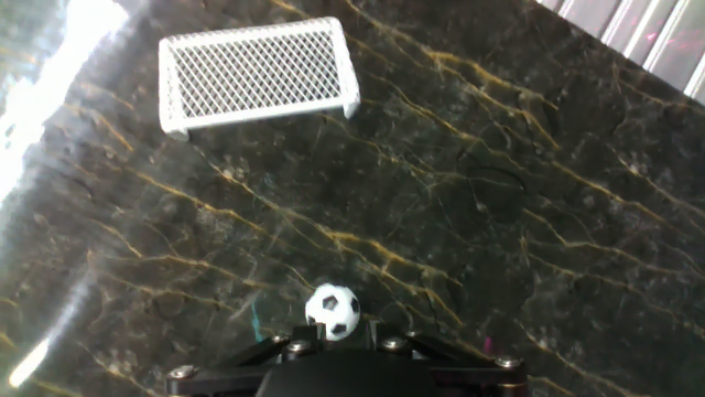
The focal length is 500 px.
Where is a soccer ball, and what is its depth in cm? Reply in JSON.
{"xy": [332, 304], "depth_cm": 31.9}
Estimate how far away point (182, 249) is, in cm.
33.2
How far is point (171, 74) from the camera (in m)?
0.30
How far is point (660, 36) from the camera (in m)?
0.38
